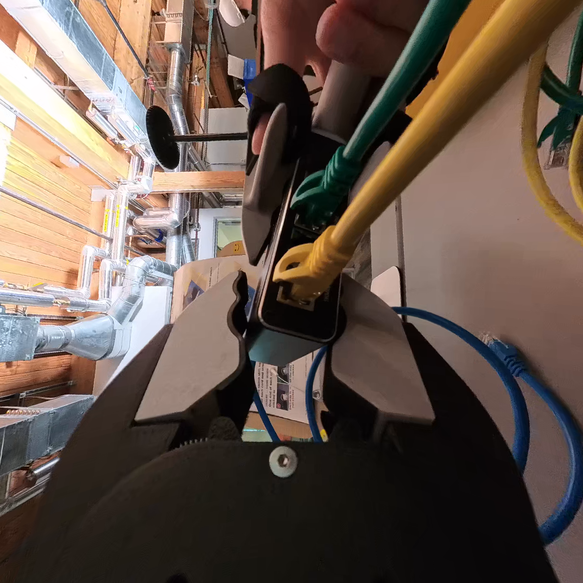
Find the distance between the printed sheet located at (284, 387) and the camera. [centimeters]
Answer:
~40.5 centimeters
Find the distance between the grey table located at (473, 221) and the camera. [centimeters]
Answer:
~23.7 centimeters
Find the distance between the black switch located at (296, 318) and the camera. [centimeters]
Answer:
~8.4 centimeters
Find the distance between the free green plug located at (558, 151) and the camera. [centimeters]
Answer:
~15.8 centimeters
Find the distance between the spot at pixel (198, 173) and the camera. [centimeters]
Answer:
~299.1 centimeters
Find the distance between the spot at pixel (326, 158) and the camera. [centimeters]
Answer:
~12.6 centimeters
